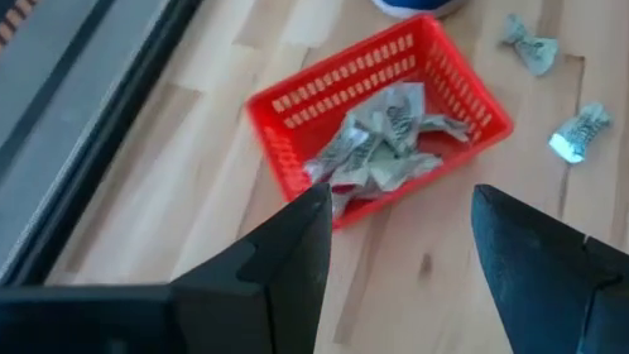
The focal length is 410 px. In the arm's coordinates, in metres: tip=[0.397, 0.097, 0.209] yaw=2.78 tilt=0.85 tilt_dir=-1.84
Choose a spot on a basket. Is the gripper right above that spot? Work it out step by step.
Basket: at (464, 89)
Spot straight below the gripper: (410, 292)
Offset right in the picture ~ 0.045 m
Offset up in the picture ~ 0.130 m
Picture right, in the arm's axes = (cos(yaw), sin(yaw)) = (cos(2.78), sin(2.78)) = (-0.935, 0.354)
Picture up, in the arm's axes = (-sin(yaw), cos(yaw)) = (-0.354, -0.935)
Move = offset right * picture right + offset up * picture up = 0.045 * (-0.935, 0.354) + 0.130 * (-0.354, -0.935) = (-0.088, -0.106) m
Goal = tip + move = (0.397, 0.097) + (-0.088, -0.106) = (0.309, -0.009) m
Length of the move = sqrt((-0.088)**2 + (-0.106)**2) = 0.138 m
Lined up (within 0.02 m)? 0.138 >= 0.02, so no
